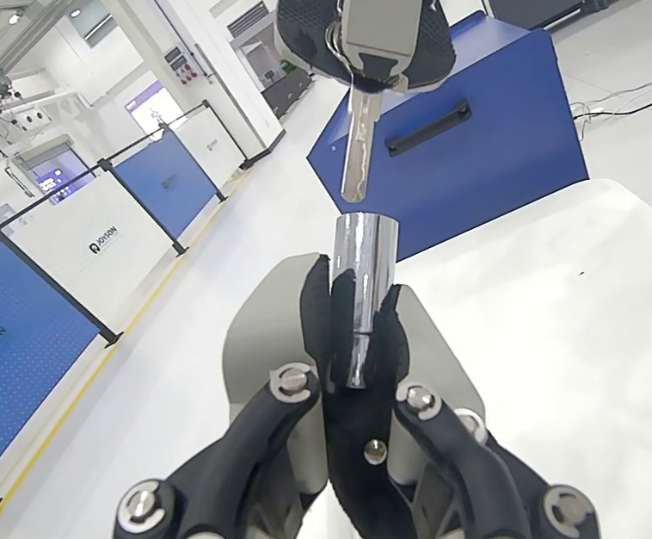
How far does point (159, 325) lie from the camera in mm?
3083

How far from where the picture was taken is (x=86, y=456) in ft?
6.950

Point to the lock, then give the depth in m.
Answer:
[363, 254], 0.118 m

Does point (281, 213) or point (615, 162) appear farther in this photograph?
point (281, 213)

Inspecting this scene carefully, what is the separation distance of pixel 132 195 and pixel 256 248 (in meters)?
1.846

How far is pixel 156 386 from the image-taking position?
2305 millimetres

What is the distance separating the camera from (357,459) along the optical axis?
10.6cm

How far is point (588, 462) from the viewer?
29.3cm

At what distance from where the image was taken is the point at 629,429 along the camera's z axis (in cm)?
29.5

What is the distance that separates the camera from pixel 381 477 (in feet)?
0.341

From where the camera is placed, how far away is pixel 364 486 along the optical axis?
106 mm

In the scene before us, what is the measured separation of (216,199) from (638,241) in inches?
217.94

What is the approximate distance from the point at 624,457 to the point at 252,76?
7752mm

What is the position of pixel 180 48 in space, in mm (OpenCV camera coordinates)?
(-1995, -3020, 5870)

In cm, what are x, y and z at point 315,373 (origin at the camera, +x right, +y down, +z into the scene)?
(-0.2, 2.2, 8.7)

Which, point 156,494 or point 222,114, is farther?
point 222,114

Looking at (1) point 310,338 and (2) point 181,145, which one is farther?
(2) point 181,145

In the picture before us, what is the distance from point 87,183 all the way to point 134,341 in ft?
5.497

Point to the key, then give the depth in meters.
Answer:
(359, 145), 0.136 meters
